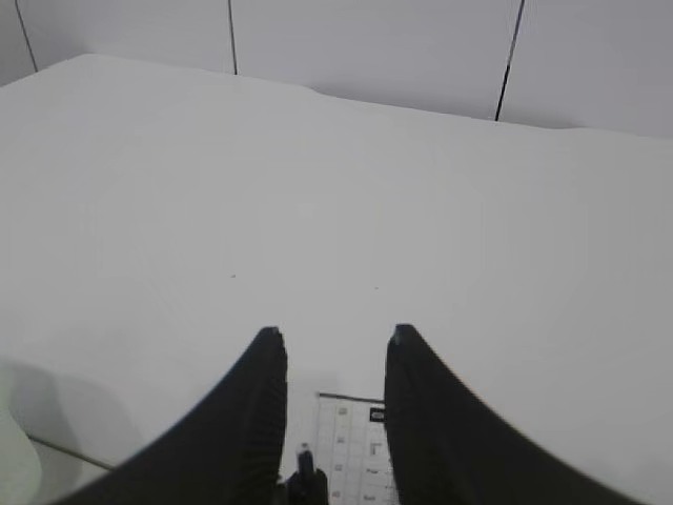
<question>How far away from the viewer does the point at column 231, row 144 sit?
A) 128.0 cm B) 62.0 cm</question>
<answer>B)</answer>
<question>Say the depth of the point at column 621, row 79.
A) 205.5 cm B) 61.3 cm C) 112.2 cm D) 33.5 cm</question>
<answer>B)</answer>
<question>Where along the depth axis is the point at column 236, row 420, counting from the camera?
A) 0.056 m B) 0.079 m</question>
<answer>B)</answer>
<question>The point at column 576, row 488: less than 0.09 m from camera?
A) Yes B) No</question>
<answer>A)</answer>
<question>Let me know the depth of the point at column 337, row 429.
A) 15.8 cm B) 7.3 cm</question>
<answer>A)</answer>
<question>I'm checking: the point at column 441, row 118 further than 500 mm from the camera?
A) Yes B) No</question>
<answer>A)</answer>
